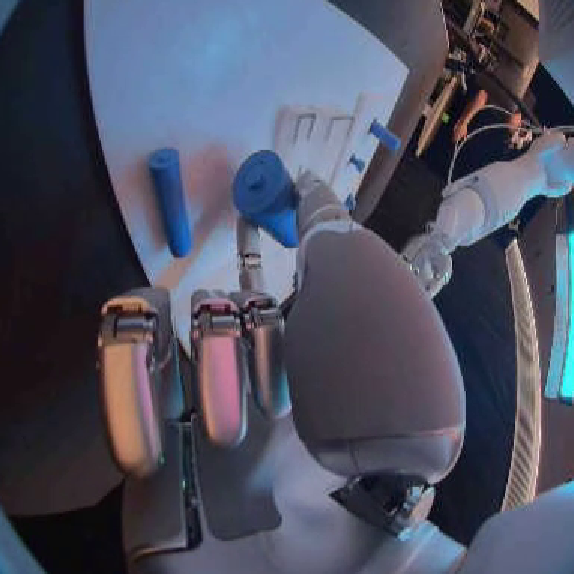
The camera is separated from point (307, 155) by 14.9 centimeters.
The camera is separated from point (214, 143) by 9.9 centimeters.
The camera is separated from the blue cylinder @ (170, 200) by 8.5 centimeters.
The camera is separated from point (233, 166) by 12.1 centimeters.
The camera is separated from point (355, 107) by 17.5 centimeters.
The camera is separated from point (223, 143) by 10.4 centimeters.
